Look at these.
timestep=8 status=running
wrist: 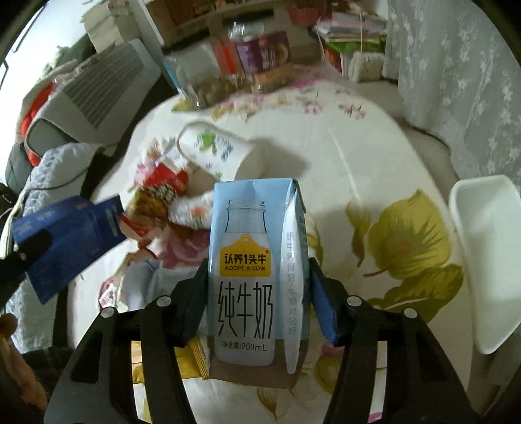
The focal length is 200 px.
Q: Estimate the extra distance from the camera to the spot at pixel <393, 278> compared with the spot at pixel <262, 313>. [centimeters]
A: 5.3
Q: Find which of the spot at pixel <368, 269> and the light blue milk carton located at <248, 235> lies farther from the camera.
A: spot at pixel <368, 269>
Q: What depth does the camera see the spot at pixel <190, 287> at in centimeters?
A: 8.5
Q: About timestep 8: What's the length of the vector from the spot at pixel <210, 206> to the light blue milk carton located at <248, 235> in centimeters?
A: 10.7
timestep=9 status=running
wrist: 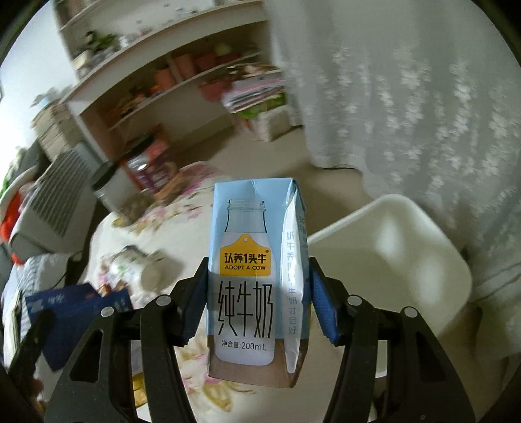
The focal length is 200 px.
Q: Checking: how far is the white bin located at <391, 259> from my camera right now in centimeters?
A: 37.5
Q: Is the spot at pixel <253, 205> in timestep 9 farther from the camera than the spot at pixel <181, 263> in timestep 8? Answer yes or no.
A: No
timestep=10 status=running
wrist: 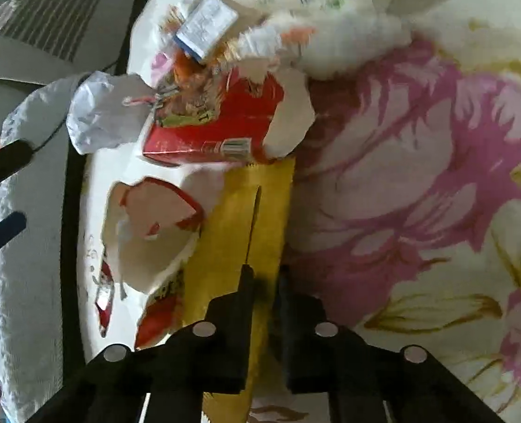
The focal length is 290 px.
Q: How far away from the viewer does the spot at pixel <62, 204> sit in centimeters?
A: 31.7
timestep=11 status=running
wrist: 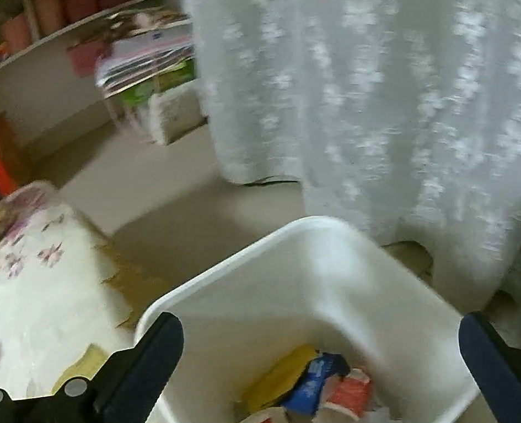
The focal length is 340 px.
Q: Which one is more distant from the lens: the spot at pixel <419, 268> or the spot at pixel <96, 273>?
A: spot at pixel <419, 268>
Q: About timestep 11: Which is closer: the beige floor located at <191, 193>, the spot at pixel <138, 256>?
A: spot at pixel <138, 256>
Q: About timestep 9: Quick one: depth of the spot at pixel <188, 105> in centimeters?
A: 108.3
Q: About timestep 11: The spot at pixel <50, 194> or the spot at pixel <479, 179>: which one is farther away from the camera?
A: spot at pixel <50, 194>
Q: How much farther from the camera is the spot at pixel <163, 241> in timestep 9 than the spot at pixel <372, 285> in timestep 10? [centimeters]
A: 26.8
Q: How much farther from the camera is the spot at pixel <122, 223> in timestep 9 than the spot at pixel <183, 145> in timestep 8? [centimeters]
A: 25.8
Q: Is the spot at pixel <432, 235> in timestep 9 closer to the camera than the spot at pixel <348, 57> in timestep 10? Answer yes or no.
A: No
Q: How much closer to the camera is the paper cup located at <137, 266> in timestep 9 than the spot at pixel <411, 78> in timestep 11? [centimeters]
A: 7.6
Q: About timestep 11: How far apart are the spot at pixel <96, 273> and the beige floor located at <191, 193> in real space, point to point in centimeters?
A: 51.0
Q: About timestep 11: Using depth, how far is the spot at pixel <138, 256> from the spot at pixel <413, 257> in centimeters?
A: 56.5
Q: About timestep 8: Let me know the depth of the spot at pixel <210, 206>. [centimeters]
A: 20.3
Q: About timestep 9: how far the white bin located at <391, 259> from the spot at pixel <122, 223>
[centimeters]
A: 68.4
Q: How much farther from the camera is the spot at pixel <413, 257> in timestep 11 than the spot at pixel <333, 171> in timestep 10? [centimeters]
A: 43.3
